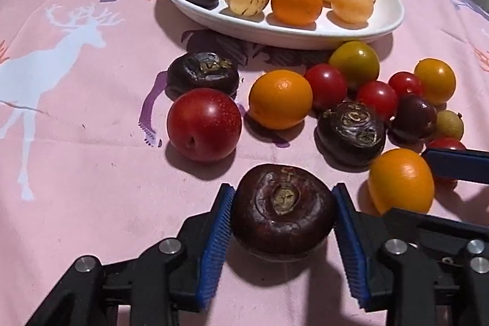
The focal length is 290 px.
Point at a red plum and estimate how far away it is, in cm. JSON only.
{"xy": [204, 125], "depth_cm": 13.4}
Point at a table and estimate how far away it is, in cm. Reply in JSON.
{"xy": [51, 187], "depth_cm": 12.0}
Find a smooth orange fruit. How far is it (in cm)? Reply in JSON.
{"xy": [402, 181], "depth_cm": 13.1}
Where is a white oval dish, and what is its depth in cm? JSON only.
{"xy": [281, 32], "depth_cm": 19.2}
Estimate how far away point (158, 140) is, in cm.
16.0
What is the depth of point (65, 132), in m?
0.15
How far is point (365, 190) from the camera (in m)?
0.16
